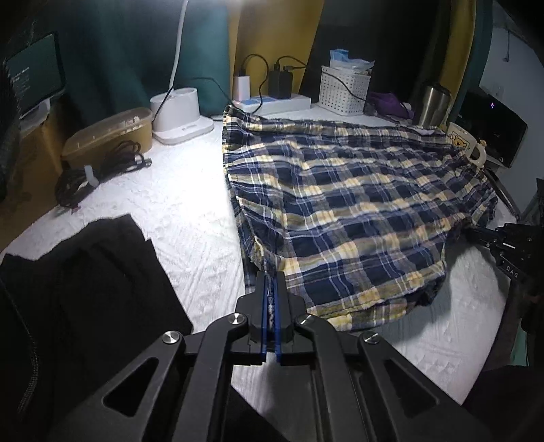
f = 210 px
The white basket at (343, 88) is at a depth of 38.0 centimeters.
In this photo, of point (292, 350) and point (228, 67), the one closer to the camera is point (292, 350).
Measured from the camera, point (396, 87) sits behind point (338, 240) by 40.2 centimeters.
Of point (134, 261) and point (330, 73), the camera is farther from point (330, 73).
The range from the camera to point (211, 58) is 26.0 centimeters.
The estimated distance from the white basket at (343, 88) to point (292, 350) is 50.1 centimeters.
